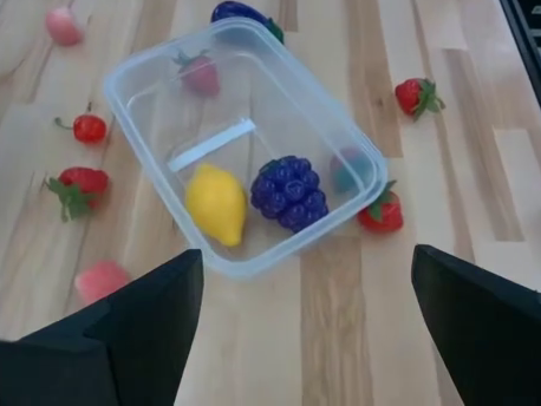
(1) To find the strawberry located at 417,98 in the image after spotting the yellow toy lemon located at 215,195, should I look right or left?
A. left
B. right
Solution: B
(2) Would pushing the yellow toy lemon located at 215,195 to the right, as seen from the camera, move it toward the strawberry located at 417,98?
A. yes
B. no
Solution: A
